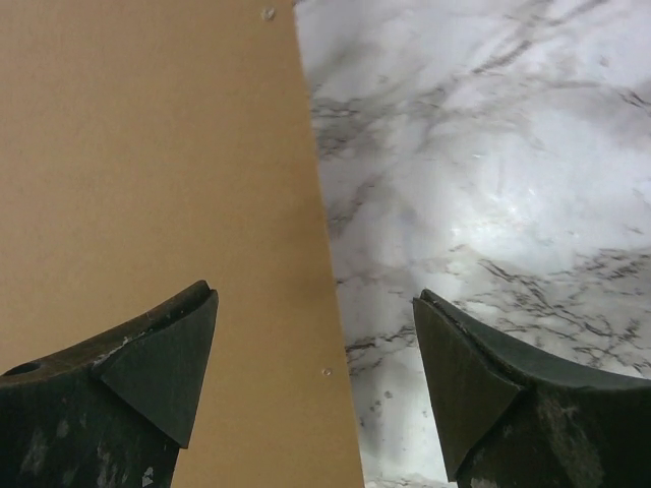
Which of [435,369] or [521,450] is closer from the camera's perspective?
[521,450]

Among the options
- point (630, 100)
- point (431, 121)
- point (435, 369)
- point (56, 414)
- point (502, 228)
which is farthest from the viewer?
point (431, 121)

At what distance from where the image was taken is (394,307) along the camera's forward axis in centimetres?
27.1

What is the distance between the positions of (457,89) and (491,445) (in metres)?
0.207

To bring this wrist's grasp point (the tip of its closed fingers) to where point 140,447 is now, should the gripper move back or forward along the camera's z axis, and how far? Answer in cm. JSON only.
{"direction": "back", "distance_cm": 5.7}

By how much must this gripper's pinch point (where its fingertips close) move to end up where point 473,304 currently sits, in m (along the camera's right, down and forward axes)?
(0.091, 0.014, 0.085)

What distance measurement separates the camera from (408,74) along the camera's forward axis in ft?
0.828

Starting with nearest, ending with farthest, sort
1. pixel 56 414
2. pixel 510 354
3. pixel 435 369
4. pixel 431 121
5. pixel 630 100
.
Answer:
pixel 56 414, pixel 510 354, pixel 435 369, pixel 630 100, pixel 431 121

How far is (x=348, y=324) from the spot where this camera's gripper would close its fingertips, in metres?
0.154

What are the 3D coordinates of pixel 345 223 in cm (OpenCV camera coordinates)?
(1.2, -1.8, 29.4)

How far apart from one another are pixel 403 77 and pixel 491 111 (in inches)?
2.53

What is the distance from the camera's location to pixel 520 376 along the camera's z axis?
7.0 centimetres

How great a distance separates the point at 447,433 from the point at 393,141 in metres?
0.196

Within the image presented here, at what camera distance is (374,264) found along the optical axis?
10.97 inches

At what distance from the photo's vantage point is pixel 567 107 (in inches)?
7.73

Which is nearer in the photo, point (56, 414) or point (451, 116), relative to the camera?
point (56, 414)

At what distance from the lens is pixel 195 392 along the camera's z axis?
0.419ft

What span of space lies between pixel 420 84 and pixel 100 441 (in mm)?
243

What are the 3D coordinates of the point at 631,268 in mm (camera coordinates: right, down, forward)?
(141, 10, 183)

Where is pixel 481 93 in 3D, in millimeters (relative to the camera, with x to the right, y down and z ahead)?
(86, -87, 223)

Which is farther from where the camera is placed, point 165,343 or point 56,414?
point 165,343

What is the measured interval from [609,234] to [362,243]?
146 mm

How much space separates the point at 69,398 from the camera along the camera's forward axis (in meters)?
0.067

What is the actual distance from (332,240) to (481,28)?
16.5cm

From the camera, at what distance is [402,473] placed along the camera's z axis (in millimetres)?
274

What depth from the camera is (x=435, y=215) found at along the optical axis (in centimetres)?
24.6

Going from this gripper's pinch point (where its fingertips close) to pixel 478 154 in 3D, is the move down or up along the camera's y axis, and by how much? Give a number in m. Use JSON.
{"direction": "up", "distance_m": 0.073}
